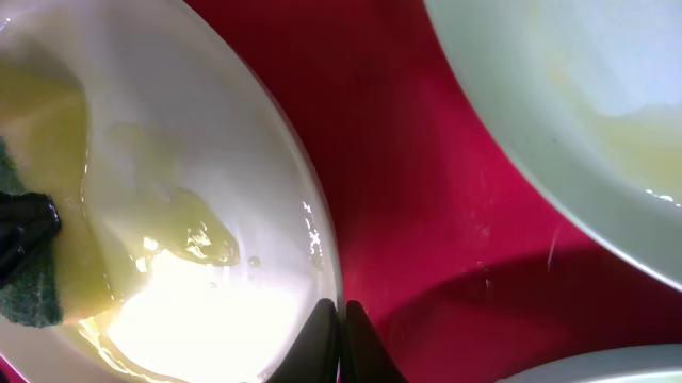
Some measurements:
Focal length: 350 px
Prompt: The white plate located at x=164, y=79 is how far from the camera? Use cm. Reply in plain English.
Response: Maybe 10.4 cm.

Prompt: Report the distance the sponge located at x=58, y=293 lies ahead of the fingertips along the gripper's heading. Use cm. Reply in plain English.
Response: 3.9 cm forward.

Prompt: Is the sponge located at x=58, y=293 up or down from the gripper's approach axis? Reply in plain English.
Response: In the tool frame, the vertical direction toward the sponge located at x=58, y=293 is down.

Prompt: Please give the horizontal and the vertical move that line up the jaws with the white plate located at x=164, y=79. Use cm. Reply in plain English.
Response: I'd say 5.2 cm to the left and 5.9 cm up.

